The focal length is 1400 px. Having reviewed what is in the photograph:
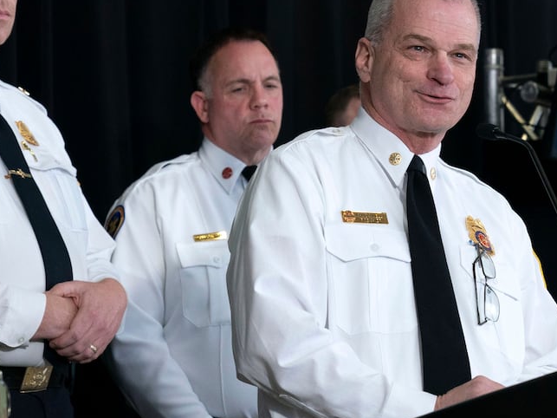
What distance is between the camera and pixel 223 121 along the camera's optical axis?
3.38 meters

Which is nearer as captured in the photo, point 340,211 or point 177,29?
point 340,211

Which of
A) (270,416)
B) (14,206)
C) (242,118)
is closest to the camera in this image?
(270,416)

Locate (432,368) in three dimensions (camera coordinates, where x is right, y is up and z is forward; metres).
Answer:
(0.24, -0.25, 2.15)

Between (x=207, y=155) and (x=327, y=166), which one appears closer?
(x=327, y=166)

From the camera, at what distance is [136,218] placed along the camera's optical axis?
3.22 m

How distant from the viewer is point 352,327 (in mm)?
2178

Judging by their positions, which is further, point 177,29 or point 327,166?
point 177,29

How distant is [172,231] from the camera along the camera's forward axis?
3.20 meters

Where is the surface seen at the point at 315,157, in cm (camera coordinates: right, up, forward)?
(6, 9, 231)

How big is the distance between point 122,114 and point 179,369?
906mm

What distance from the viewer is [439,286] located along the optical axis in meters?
2.21

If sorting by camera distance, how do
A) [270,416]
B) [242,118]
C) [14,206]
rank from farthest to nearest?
[242,118]
[14,206]
[270,416]

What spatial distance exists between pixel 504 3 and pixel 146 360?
240 cm

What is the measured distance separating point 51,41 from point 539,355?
1594mm

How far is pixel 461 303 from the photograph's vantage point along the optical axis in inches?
89.2

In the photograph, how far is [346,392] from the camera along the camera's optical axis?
1988 mm

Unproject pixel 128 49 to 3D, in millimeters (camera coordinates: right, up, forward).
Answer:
(-403, 428, 3778)

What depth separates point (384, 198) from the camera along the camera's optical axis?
7.63ft

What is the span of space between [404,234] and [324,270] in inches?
6.9

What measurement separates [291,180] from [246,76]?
117cm

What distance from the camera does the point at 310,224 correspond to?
221cm

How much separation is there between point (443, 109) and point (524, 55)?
8.71 ft
